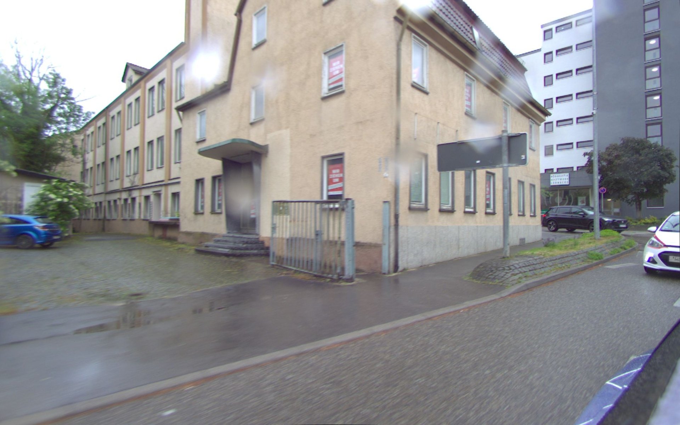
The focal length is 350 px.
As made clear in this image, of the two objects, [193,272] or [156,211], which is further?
[156,211]

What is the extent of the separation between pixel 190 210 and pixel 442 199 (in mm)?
11713

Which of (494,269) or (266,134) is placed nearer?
(494,269)

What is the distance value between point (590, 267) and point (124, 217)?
30.3 metres

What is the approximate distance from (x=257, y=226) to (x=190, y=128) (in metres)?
7.42

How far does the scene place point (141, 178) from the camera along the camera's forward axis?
25.2 m

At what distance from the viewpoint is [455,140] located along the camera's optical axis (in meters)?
9.40

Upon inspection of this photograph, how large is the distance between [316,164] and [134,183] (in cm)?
2172

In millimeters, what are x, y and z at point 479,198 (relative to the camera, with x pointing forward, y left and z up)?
(12310, -5021, 329)

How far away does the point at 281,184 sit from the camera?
1175cm

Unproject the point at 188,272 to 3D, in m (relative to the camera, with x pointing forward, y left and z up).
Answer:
(8.74, 3.64, -1.53)

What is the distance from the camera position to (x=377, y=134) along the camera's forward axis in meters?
8.96

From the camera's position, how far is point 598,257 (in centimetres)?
995

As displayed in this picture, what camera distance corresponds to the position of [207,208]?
1533 centimetres

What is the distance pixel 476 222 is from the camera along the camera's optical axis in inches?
477

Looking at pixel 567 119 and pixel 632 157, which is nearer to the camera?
pixel 632 157

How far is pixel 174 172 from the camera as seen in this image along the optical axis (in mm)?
21337

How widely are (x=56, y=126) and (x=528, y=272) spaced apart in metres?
34.8

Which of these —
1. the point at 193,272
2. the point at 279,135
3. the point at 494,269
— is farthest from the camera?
the point at 279,135

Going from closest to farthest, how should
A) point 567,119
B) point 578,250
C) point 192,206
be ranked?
1. point 578,250
2. point 192,206
3. point 567,119

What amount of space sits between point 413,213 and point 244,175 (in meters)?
7.95

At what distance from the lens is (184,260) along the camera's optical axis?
1086cm

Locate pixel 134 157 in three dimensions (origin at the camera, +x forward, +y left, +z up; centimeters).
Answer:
(2708, 1548, 381)
